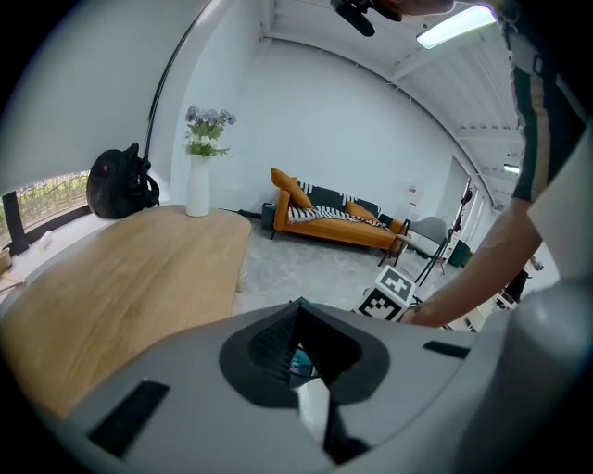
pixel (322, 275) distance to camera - 115.4 centimetres.
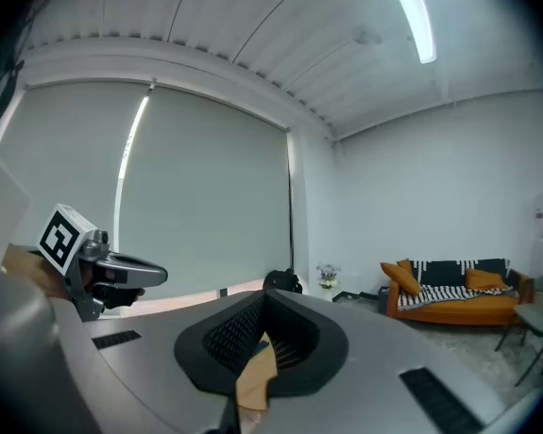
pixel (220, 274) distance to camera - 119.5 centimetres.
